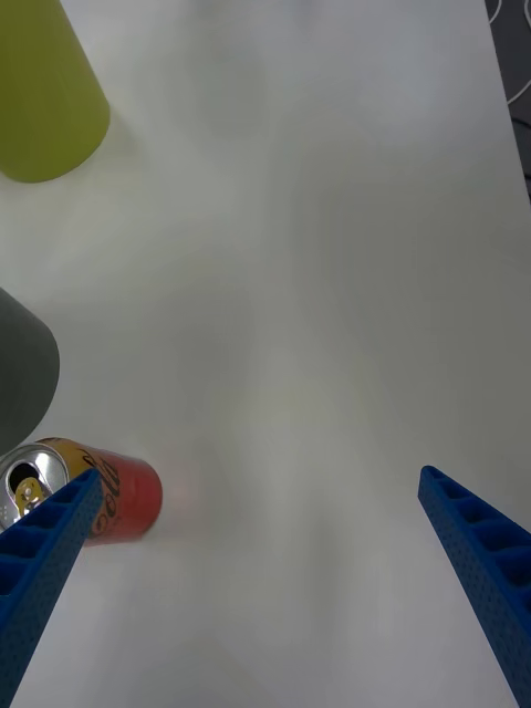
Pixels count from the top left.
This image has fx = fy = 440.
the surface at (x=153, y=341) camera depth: 15.7 inches.
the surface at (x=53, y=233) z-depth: 18.6 inches.
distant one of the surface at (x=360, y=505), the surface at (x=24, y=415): The surface at (x=24, y=415).
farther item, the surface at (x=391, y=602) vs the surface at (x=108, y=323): The surface at (x=108, y=323).
